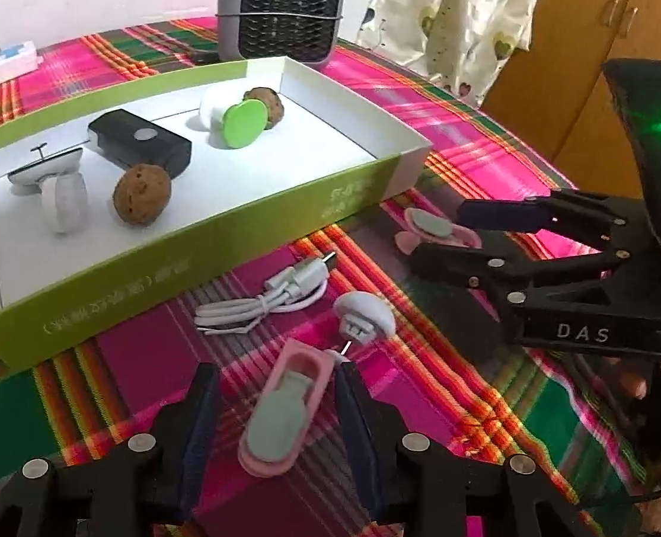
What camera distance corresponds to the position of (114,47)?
32.3 cm

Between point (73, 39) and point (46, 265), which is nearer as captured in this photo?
point (46, 265)

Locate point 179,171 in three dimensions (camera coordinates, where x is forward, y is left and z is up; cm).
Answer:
(18.0, 8.0, 5.3)

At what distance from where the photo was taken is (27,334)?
3.45 inches

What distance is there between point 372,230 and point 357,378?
105 mm

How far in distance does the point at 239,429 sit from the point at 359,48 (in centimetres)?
53.0

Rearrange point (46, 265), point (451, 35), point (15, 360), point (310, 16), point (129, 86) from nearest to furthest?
point (15, 360)
point (46, 265)
point (129, 86)
point (310, 16)
point (451, 35)

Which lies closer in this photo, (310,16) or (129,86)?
(129,86)

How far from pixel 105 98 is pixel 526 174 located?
1.181 ft

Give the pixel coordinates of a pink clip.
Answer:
(281, 413)

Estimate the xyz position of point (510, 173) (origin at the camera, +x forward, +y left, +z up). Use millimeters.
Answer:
(304, -170, 88)

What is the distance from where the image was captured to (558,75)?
0.737 meters

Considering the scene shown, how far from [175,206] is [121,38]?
1.247 feet

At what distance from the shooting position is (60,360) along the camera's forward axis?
0.346 ft

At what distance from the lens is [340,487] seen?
0.355 feet

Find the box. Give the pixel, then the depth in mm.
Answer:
[181,256], 121 mm

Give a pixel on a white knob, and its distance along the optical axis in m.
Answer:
(365, 319), 0.131 m

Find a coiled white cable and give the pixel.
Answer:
(269, 297)

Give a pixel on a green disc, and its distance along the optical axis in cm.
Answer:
(246, 124), 20.3 cm

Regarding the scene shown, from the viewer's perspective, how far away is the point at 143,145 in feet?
0.535

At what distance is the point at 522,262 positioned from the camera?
0.451 ft

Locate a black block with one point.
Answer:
(139, 143)

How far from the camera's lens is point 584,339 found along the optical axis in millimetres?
107
